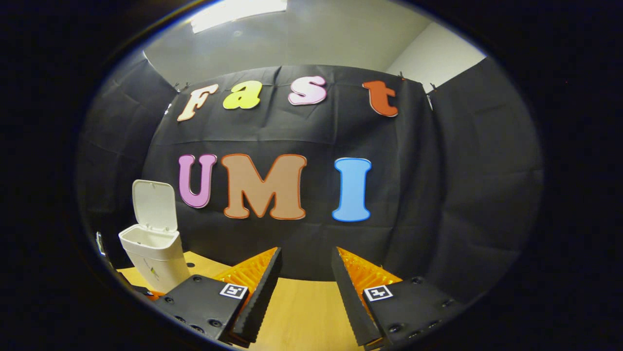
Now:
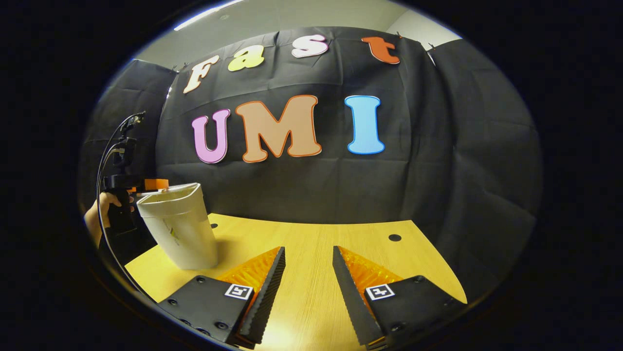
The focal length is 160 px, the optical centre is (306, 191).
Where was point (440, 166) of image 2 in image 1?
[426, 228]
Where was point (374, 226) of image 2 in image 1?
hidden
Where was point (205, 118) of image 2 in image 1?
[192, 158]
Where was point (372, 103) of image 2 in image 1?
[363, 167]
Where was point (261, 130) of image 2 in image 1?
[245, 187]
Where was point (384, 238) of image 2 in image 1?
hidden
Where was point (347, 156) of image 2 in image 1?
[330, 222]
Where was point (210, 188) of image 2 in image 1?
[189, 230]
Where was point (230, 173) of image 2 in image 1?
[211, 222]
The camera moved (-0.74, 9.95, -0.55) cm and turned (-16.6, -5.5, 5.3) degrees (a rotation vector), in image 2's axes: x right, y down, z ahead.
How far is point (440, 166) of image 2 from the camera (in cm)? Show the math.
Same point in image 1: (426, 228)
Lens distortion: too large to triangulate
Depth ≈ 50.5 cm
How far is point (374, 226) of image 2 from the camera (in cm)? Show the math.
Same point in image 1: hidden, so can't triangulate
Depth ≈ 58.0 cm
